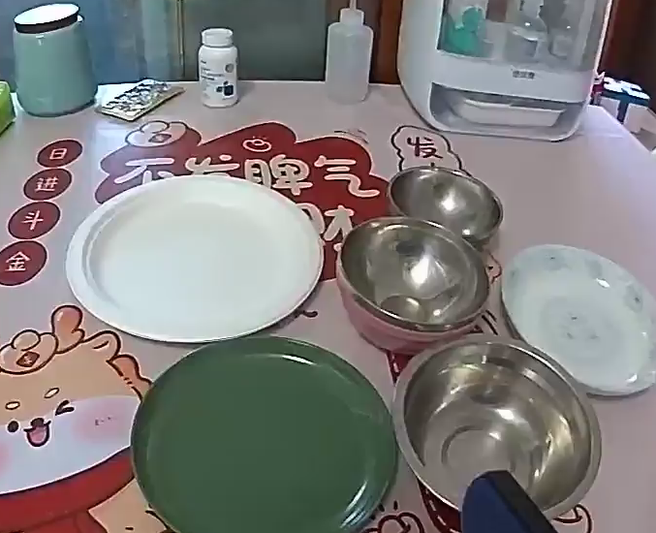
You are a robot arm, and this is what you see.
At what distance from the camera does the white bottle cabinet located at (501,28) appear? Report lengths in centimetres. I'd estimate 71.1 cm.
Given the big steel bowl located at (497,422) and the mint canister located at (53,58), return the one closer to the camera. The closer one is the big steel bowl.
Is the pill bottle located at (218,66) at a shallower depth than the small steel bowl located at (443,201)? no
